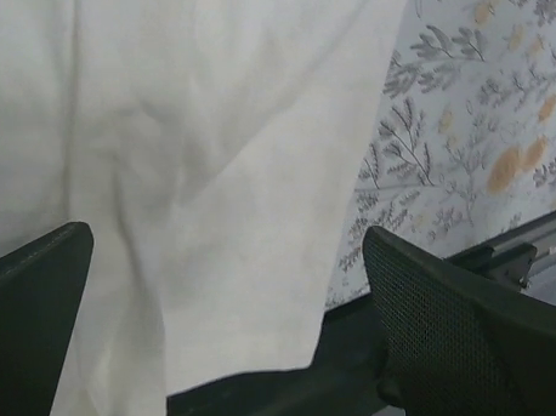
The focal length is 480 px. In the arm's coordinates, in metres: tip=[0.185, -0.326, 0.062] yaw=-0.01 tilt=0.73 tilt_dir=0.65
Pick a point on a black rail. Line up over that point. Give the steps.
Black rail: at (335, 380)
Spot straight below the gripper: (153, 182)
Offset right in the image: about 0.127 m
Offset up in the image: about -0.193 m
Image right, in the arm's axes = (cos(yaw), sin(yaw)) = (cos(-0.01), sin(-0.01)) = (1.000, -0.010)
Image up, in the arm's axes = (-sin(yaw), cos(yaw)) = (0.010, 1.000)
Move = offset right * image right + offset up * image up = 0.127 * (1.000, -0.010) + (-0.193) * (0.010, 1.000) = (0.125, -0.194) m
Target = tip + move = (0.185, -0.326) + (0.125, -0.194) = (0.310, -0.520) m
Length of the move = sqrt(0.125^2 + (-0.194)^2) = 0.231 m
Lined up already (within 0.02 m)? 0.231 >= 0.02, so no
